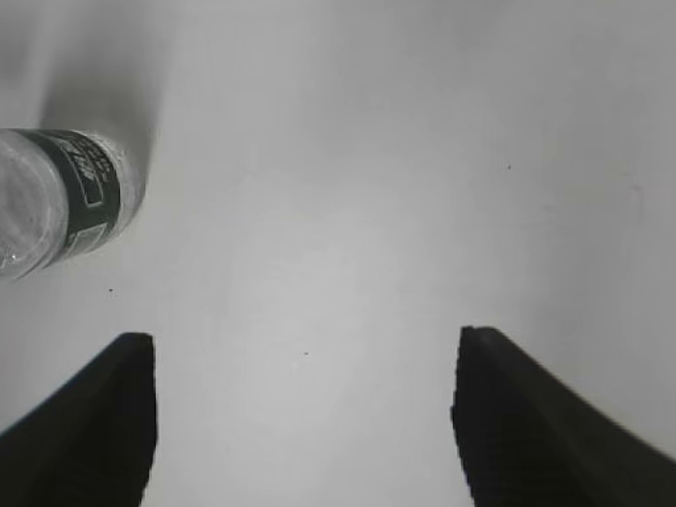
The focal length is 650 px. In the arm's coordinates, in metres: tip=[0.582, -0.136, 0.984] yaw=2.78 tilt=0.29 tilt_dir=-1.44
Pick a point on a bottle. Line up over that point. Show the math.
Bottle: pixel (13, 207)
Going straight down, the gripper lands at: (356, 222)
Gap right in the image: about -0.108 m
Gap up in the image: about 0.020 m
Image right, in the arm's axes = (cos(yaw), sin(yaw)) = (cos(2.78), sin(2.78)) = (-0.935, 0.354)
Image up, in the arm's axes = (-sin(yaw), cos(yaw)) = (-0.354, -0.935)
Move = gap right * image right + gap up * image up = -0.108 * (-0.935, 0.354) + 0.020 * (-0.354, -0.935) = (0.094, -0.057) m
Target = tip + move = (0.582, -0.136) + (0.094, -0.057) = (0.676, -0.193) m
Length of the move = sqrt(0.094^2 + (-0.057)^2) = 0.110 m
Lined up before the move (within 0.02 m)? 0.110 >= 0.02, so no
